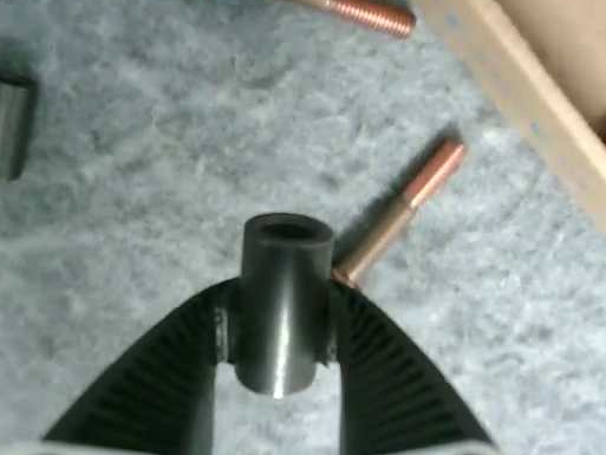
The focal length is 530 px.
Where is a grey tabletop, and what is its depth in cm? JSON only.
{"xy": [129, 266], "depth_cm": 20.6}
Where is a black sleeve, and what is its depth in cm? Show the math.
Position in the image: (287, 266)
Opposite edges: (276, 213), (276, 397)
Apparent span = 397 − 213 = 184 px
Physical span ≈ 4.0 cm
Depth = focal length × physical span / apparent span = 530 × 4.0 / 184 = 11.5 cm
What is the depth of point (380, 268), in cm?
20.7
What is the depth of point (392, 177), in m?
0.197
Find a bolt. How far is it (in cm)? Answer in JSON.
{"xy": [405, 205], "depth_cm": 19.2}
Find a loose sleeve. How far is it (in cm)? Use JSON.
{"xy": [1, 123], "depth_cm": 17.6}
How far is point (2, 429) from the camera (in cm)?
22.7
